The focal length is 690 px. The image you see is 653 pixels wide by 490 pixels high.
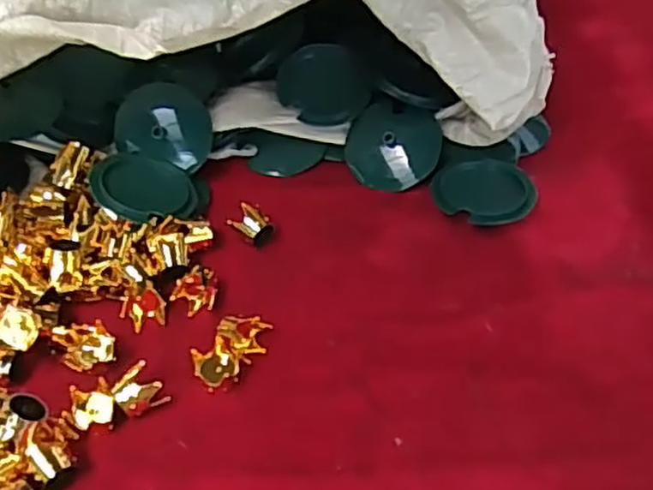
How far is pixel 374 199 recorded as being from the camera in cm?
52.4

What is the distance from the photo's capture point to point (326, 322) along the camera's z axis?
438mm

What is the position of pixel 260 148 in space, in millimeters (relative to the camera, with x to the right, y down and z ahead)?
(-55, -79, 564)

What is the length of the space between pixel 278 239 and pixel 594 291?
218mm

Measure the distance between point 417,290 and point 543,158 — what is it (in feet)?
0.609

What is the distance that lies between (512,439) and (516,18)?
27.8cm

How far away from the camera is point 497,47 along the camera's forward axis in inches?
18.64

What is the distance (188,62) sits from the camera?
1.819ft

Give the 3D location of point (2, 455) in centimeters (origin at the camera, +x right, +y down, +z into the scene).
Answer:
(-17.2, 11.2, 36.4)

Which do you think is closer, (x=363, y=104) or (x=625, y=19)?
(x=363, y=104)

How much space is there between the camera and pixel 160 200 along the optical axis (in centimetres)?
49.5

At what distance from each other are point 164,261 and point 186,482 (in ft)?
0.509

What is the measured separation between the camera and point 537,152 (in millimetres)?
566

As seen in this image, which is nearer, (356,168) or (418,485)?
(418,485)

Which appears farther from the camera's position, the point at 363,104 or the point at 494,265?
the point at 363,104

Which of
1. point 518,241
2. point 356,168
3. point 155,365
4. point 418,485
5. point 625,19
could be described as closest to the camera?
point 418,485

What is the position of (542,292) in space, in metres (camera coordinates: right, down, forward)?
(0.142, 0.031, 0.449)

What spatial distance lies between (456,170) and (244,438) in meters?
0.254

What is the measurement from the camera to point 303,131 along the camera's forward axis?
0.556 m

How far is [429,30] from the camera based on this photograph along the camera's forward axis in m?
0.482

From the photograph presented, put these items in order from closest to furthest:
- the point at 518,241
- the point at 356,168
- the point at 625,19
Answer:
the point at 518,241, the point at 356,168, the point at 625,19

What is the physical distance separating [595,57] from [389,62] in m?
0.233

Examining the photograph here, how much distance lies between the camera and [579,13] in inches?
27.82
